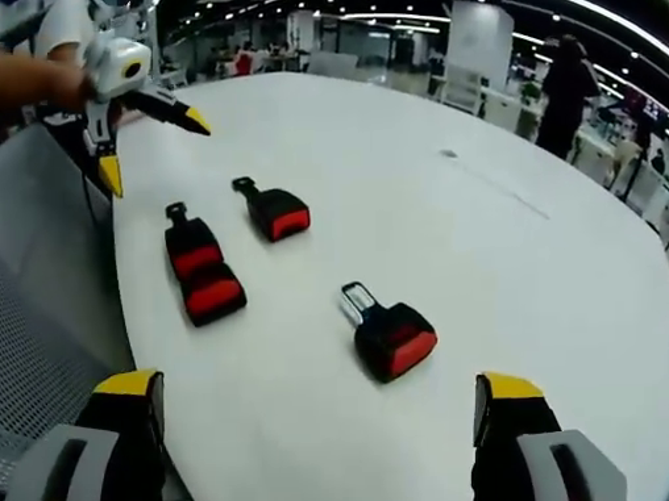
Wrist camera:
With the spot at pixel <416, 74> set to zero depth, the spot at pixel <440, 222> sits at -407.1 centimeters.
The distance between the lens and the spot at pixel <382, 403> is 17.8 centimeters.
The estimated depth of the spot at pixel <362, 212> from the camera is 34.9 centimeters.
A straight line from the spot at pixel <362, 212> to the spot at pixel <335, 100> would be 69.1 centimeters long.
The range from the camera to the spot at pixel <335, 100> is 86.1 centimeters.
